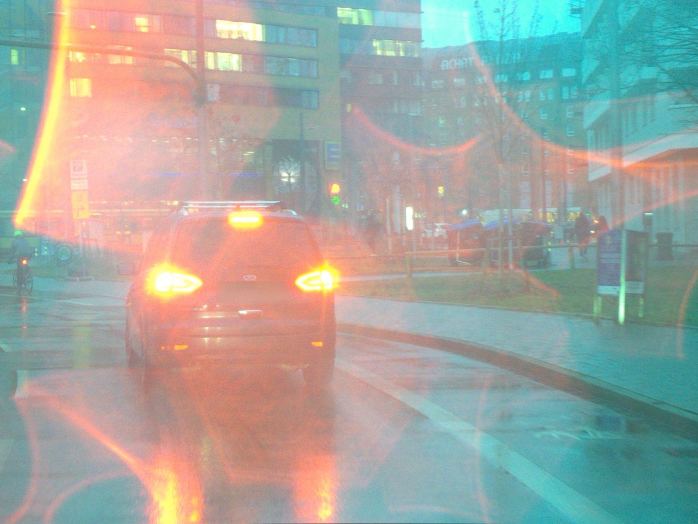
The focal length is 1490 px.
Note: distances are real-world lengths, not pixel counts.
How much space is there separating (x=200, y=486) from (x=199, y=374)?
0.99 m

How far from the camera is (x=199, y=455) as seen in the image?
13218 mm

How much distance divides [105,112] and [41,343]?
24.6 feet

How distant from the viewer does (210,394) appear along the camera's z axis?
13.2 metres

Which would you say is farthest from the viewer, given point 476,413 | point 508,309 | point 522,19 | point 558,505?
point 522,19

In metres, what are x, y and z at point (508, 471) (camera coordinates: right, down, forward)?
(1.05, 1.37, 9.86)

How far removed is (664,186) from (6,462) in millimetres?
61355

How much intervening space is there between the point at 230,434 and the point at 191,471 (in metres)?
0.47

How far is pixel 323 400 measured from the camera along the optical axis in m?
13.4

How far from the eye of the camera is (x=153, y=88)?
156ft

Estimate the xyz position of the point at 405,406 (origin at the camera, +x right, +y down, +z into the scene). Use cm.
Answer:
(51, 127, 1329)

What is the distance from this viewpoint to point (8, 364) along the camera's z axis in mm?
46759

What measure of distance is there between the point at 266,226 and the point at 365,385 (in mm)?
1684

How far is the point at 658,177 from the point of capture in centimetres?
6891

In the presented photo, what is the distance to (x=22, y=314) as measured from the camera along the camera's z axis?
46985 millimetres

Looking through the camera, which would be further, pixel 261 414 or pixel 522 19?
pixel 522 19

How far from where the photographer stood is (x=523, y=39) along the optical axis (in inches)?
1104

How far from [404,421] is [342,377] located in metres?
0.74

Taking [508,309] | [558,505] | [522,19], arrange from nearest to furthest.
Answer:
1. [558,505]
2. [508,309]
3. [522,19]

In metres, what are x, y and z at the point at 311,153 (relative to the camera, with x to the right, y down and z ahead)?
(-0.33, -0.97, 13.36)

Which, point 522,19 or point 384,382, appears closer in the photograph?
point 384,382

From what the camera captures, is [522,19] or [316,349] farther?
[522,19]

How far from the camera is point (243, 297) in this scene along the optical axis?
13.3 metres
